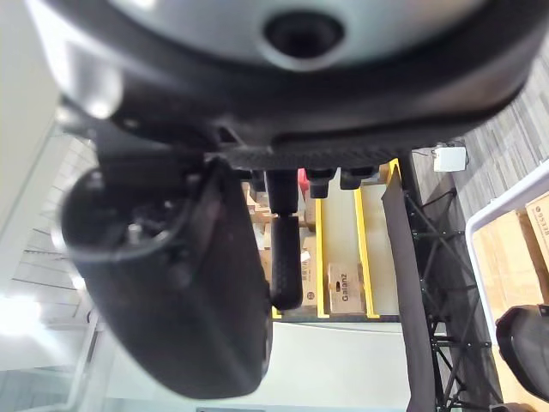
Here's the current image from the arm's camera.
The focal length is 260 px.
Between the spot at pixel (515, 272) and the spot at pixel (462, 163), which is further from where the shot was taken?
The spot at pixel (462, 163).

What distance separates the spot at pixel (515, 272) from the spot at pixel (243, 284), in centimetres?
About 48.4 cm.

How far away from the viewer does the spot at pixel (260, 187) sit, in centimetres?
About 13.2 cm.

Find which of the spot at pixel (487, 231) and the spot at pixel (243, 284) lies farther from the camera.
The spot at pixel (487, 231).

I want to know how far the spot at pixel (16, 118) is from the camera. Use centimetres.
About 177.5 cm.

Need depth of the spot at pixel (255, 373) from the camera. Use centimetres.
About 8.1 cm.

